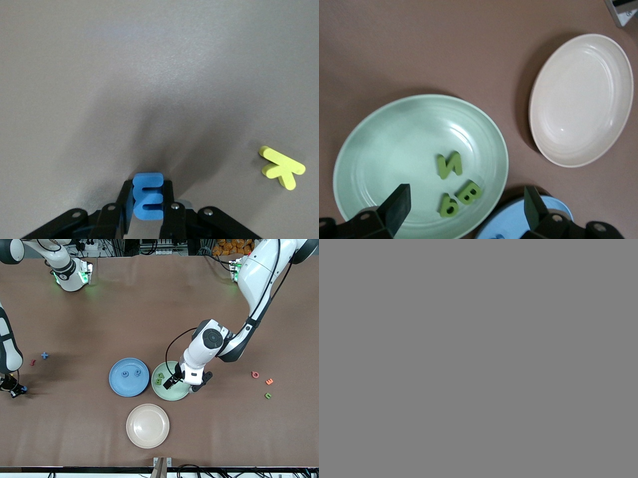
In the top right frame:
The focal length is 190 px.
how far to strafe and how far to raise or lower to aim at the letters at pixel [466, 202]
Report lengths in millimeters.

left by 9 millimetres / down by 58 millimetres

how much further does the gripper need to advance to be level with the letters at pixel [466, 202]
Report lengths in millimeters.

approx. 98 millimetres

